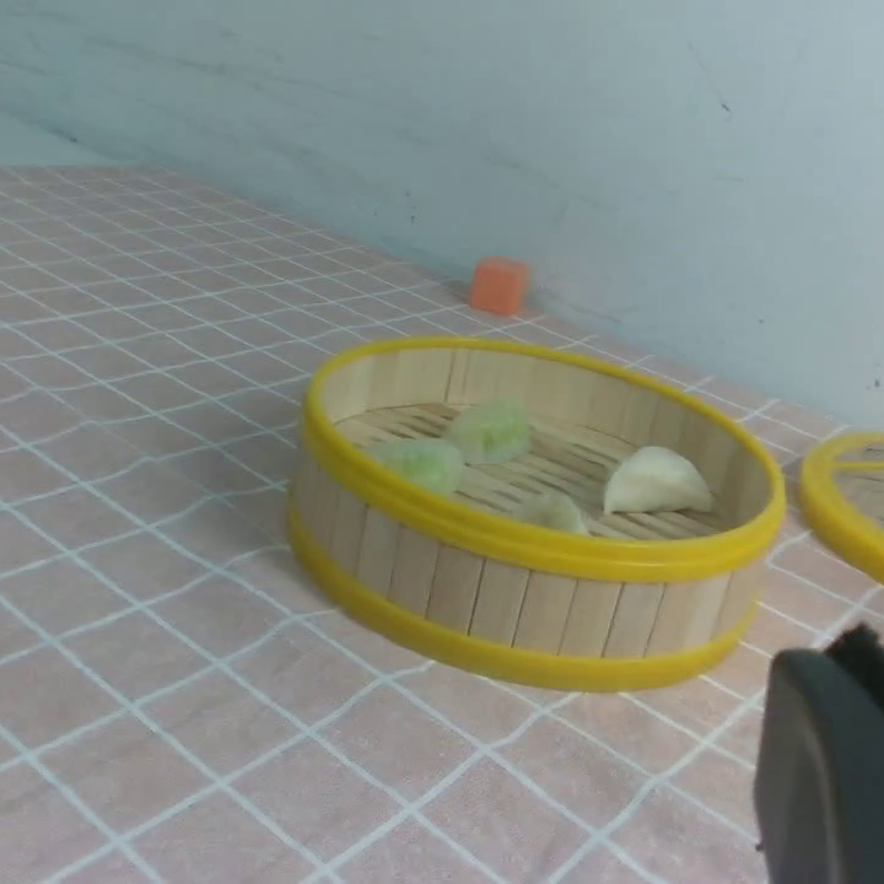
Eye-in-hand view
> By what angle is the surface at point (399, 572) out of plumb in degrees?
1 degree
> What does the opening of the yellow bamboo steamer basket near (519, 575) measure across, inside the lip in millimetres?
202 mm
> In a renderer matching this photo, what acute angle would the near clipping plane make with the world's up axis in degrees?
24 degrees
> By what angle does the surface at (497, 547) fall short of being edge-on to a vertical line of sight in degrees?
9 degrees
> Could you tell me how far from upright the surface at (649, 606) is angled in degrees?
2 degrees
